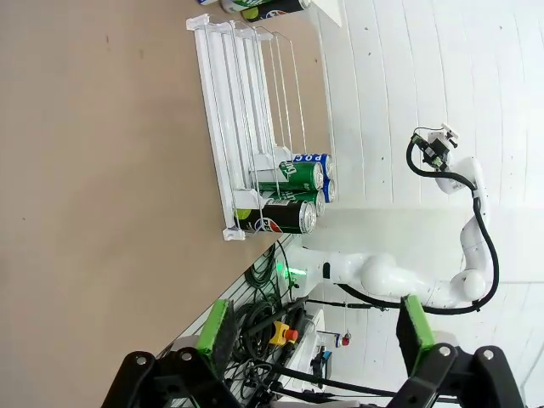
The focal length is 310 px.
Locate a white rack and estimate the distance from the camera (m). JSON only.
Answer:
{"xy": [247, 102], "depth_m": 0.575}

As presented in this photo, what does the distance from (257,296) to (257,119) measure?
1.850ft

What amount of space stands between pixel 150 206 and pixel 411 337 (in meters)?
0.35

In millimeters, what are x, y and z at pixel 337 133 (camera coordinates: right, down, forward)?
(451, -493, 2005)

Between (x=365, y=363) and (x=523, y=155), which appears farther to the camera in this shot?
(x=365, y=363)

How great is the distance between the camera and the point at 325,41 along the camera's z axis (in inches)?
71.71

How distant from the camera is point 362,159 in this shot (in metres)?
1.96

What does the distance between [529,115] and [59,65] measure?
7.031ft

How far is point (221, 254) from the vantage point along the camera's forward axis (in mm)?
531

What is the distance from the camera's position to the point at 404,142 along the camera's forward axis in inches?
70.11

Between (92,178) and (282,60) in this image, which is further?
(282,60)

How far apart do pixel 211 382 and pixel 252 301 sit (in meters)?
0.86

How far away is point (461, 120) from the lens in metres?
1.56

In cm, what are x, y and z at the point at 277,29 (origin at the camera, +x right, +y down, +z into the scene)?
(1.9, -45.1, 69.2)

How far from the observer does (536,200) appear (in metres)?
1.44

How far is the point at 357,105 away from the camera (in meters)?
1.87

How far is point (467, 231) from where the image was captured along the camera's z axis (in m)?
0.89

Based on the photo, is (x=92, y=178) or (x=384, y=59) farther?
(x=384, y=59)
